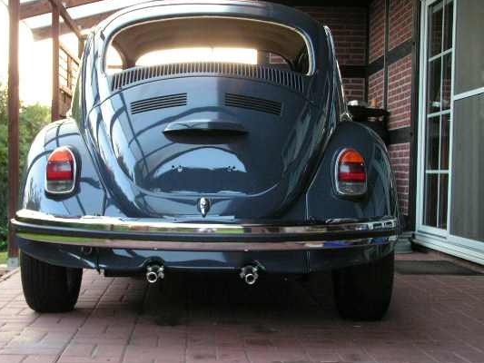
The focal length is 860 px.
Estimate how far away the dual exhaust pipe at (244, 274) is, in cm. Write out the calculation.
Opposite edges: (145, 273), (259, 275)
True size ≈ 40.7 cm
Apparent size = √((259 - 145)² + (275 - 273)²) = 114 px
Distance from the camera = focal length · true size / apparent size = 860 · 40.7 / 114 = 307.0 cm
